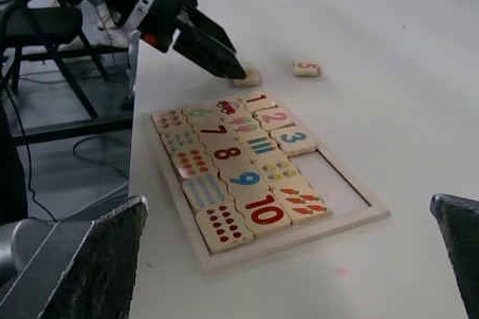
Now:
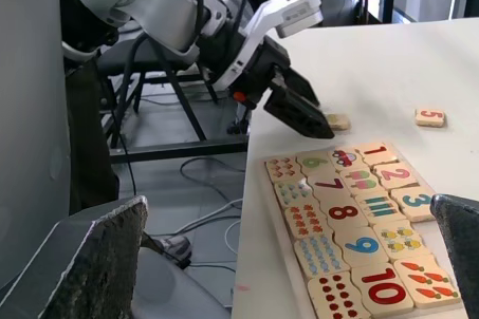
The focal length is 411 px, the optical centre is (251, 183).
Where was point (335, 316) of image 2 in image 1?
[222, 239]
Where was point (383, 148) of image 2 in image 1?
[263, 96]
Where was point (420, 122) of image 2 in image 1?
[297, 72]
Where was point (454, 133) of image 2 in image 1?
[326, 81]
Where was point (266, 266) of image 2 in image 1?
[157, 207]
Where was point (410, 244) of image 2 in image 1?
[288, 174]
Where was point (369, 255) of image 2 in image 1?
[251, 186]
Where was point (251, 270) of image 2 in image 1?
hidden
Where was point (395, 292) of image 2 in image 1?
[275, 213]
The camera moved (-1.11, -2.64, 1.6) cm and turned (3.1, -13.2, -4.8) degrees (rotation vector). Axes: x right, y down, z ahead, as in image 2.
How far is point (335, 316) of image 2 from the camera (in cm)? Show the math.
In image 1: (222, 239)
Lens distortion: small
Corrected for the turn = (222, 239) rotated by (-3.1, 13.2, 4.8) degrees = (312, 264)
Shift in y = 264 - 316 = -52 px
Pixels from centre = 264 - 183 = 81 px
Depth = (focal length × move down - pixels from centre × move ahead) / shift = (411 × (-2.64) - 81 × 1.6) / (-52) = (-1085.04 - 129.6) / (-52) = -1214.64 / (-52) = 23.4 cm
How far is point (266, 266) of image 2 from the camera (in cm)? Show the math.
In image 1: (157, 207)
Lens distortion: small
Corrected for the turn = (157, 207) rotated by (-3.1, 13.2, 4.8) degrees = (250, 225)
Shift in y = 225 - 266 = -41 px
Pixels from centre = 225 - 183 = 42 px
Depth = (focal length × move down - pixels from centre × move ahead) / shift = (411 × (-2.64) - 42 × 1.6) / (-41) = (-1085.04 - 67.2) / (-41) = -1152.24 / (-41) = 28.1 cm
